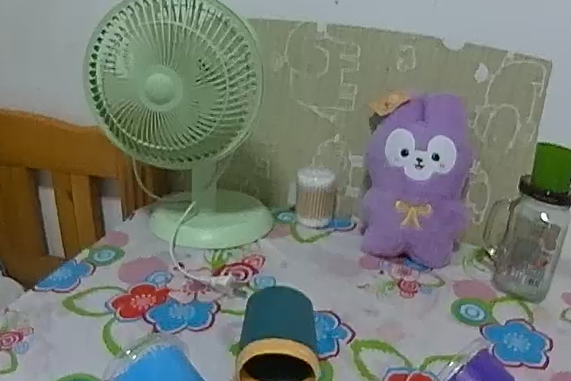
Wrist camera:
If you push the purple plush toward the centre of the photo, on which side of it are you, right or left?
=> right
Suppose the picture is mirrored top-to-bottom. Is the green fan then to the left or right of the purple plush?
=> left
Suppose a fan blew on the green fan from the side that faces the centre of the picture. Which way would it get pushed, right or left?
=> left
